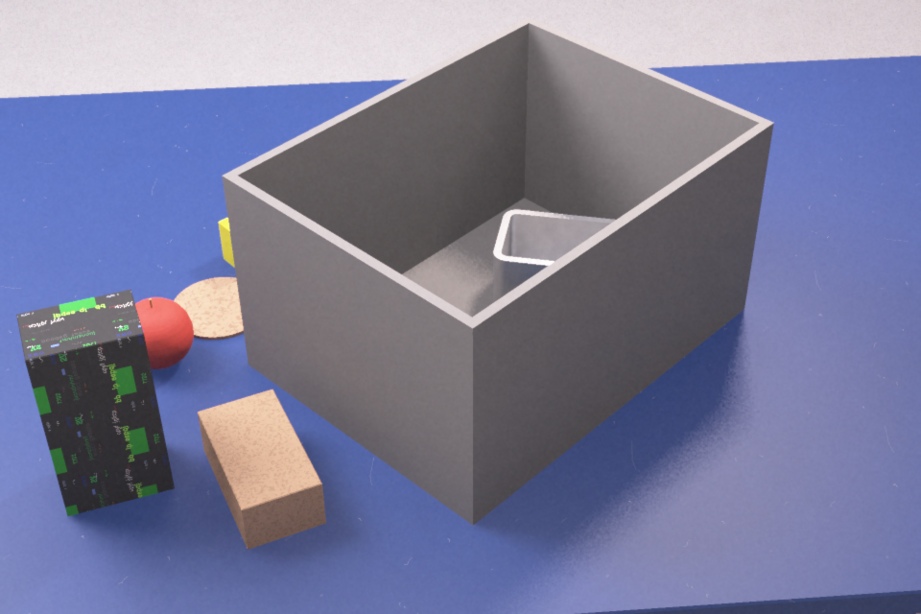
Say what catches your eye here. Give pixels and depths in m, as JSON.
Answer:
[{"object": "box", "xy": [262, 468], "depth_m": 1.171}]

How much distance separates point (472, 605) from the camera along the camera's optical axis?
1.120 meters

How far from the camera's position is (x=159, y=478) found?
1.207 m

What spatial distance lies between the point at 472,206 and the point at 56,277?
44.5cm

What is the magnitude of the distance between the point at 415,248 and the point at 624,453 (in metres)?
0.337

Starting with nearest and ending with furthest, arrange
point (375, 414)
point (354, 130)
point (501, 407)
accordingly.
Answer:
point (501, 407)
point (375, 414)
point (354, 130)

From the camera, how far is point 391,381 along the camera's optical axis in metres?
1.168

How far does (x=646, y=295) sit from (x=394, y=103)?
305mm

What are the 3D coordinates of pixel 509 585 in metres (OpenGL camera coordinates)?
(0.040, -0.228, -1.135)

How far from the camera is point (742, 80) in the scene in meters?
1.761

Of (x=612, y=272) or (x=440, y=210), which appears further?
(x=440, y=210)

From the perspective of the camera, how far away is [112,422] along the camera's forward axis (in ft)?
3.775

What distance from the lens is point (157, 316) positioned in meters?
1.307

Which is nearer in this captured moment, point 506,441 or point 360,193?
point 506,441

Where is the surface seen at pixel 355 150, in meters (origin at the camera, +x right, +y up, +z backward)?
(-0.099, 0.148, -1.309)

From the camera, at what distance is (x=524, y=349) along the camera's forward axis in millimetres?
1117

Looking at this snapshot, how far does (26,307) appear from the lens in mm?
1418

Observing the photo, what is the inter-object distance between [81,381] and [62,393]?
18mm
